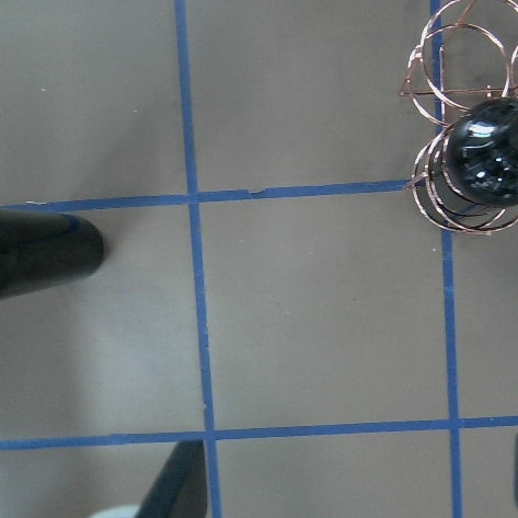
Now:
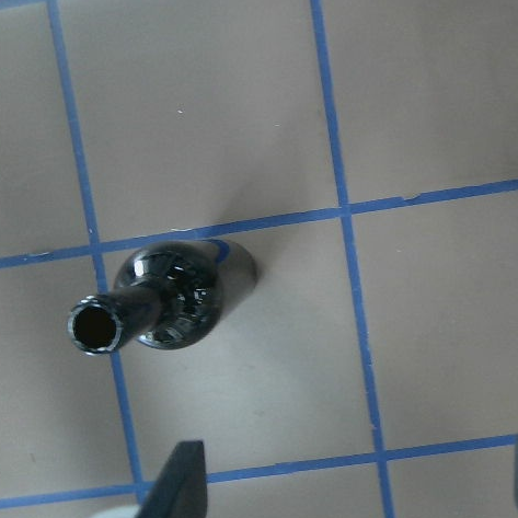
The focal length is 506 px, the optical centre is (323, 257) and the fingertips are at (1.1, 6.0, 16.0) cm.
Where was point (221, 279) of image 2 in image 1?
[36, 250]
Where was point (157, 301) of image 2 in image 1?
out of view
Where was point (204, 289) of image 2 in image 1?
out of view
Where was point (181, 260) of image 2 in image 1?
out of view
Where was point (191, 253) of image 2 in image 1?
out of view
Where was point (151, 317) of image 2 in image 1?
out of view
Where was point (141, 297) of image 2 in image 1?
out of view
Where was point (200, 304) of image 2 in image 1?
out of view
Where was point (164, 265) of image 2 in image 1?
out of view
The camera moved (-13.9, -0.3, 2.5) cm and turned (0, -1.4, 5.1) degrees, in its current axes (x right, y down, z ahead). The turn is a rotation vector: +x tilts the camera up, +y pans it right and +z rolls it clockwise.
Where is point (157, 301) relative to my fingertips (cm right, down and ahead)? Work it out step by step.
Match in image 1: out of view, so can't triangulate
Depth ~ 28.5 cm
Right of the camera = (x - centre x) * depth / focal length = (157 - 323) * 28.5 / 506 = -9.3 cm
Down from the camera = (y - centre y) * depth / focal length = (301 - 257) * 28.5 / 506 = 2.5 cm
From the fingertips = (right, down, depth) - fingertips = (-9.3, 2.5, 28.5) - (1.1, 6.0, 16.0) = (-10.4, -3.5, 12.5) cm
Between the fingers? no
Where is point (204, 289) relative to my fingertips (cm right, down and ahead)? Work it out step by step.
Match in image 1: out of view, so can't triangulate
Depth ~ 32.5 cm
Right of the camera = (x - centre x) * depth / focal length = (204 - 323) * 32.5 / 506 = -7.6 cm
Down from the camera = (y - centre y) * depth / focal length = (289 - 257) * 32.5 / 506 = 2.1 cm
From the fingertips = (right, down, depth) - fingertips = (-7.6, 2.1, 32.5) - (1.1, 6.0, 16.0) = (-8.7, -3.9, 16.5) cm
Between the fingers? no
